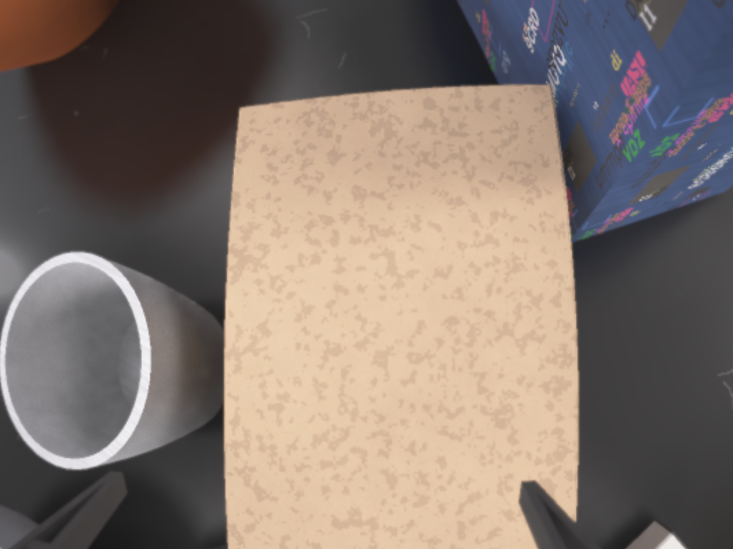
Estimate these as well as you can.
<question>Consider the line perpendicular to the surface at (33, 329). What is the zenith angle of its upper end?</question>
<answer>88°</answer>
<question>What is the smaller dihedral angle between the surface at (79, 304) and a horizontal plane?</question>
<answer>86°</answer>
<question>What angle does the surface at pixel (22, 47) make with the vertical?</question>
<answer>34°</answer>
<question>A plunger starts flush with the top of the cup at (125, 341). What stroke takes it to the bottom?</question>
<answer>6 centimetres</answer>
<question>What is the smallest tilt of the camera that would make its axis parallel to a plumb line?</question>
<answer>15°</answer>
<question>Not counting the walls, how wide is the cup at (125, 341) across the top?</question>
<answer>6 centimetres</answer>
